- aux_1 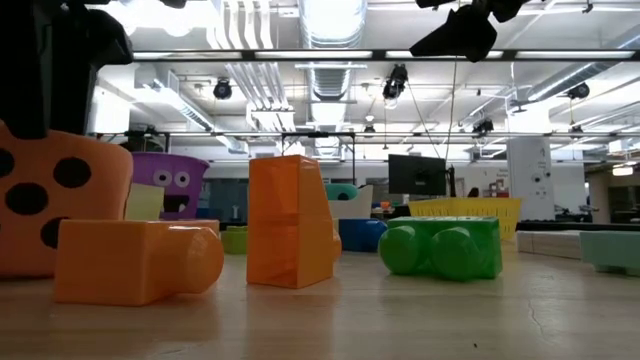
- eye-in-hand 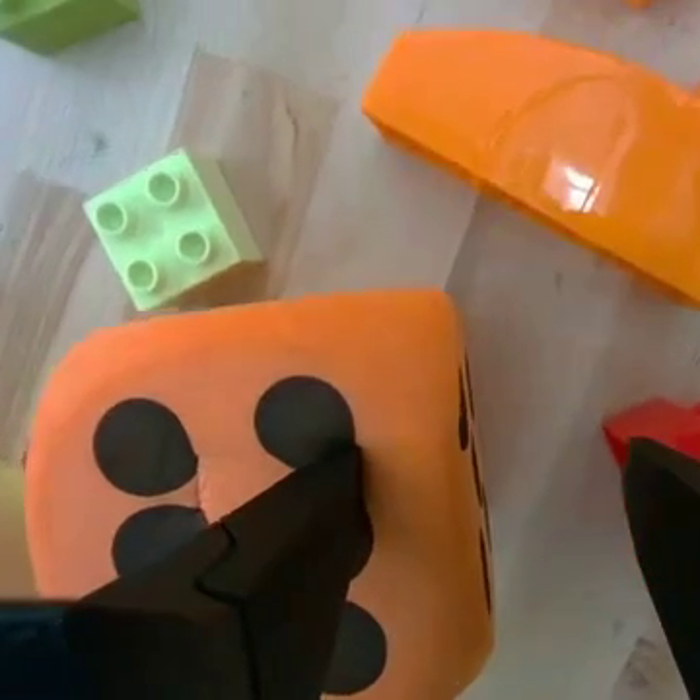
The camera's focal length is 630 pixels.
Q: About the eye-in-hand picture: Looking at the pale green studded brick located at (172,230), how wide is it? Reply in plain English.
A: The pale green studded brick located at (172,230) is roughly 3.4 centimeters across.
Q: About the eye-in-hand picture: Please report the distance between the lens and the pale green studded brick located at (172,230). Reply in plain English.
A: The pale green studded brick located at (172,230) is at a depth of 15.6 centimeters.
